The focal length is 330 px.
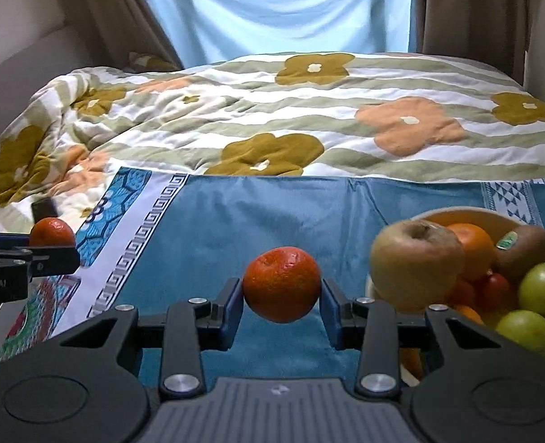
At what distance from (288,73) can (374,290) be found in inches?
41.39

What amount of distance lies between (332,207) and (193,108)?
82.3 cm

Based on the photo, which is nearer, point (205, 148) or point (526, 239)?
point (526, 239)

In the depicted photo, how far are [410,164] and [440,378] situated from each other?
72.6cm

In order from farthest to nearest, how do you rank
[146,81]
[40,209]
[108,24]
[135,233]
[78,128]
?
[108,24] > [146,81] > [78,128] > [40,209] > [135,233]

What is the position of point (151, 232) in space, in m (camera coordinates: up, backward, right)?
(-0.015, -0.394, -0.149)

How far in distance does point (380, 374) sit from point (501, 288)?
241 mm

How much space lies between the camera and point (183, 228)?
15.42 inches

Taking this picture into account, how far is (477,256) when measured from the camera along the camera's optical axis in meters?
0.241

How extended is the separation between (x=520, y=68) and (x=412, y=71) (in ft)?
1.947

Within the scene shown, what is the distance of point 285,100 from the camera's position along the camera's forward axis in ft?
3.257

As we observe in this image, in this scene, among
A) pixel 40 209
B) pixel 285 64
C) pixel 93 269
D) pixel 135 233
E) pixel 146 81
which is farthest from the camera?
pixel 146 81

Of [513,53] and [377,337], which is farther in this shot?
[513,53]

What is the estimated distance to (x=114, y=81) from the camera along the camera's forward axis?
1.310 metres

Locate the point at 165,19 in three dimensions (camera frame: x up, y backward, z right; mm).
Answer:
(1045, -1458, -565)

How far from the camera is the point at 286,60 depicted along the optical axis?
3.869 feet

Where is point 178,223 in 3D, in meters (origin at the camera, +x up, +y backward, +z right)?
(-0.003, -0.398, -0.114)

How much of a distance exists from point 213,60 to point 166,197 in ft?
4.635

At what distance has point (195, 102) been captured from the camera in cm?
106.1

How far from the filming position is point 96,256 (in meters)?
0.380

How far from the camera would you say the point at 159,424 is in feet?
0.152

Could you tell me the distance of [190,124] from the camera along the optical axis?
984 millimetres

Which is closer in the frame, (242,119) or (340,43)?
(242,119)
